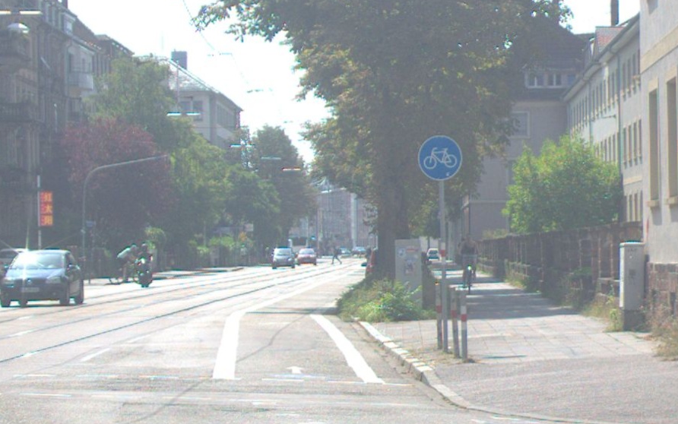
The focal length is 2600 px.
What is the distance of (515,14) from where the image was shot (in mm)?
55870

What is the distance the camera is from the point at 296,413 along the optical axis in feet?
77.6

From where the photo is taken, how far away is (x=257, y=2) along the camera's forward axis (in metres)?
68.5

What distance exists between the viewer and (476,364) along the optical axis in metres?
31.4

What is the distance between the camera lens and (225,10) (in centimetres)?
6913

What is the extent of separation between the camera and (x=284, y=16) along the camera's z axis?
231 feet

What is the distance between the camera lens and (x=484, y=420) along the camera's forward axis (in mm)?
23007
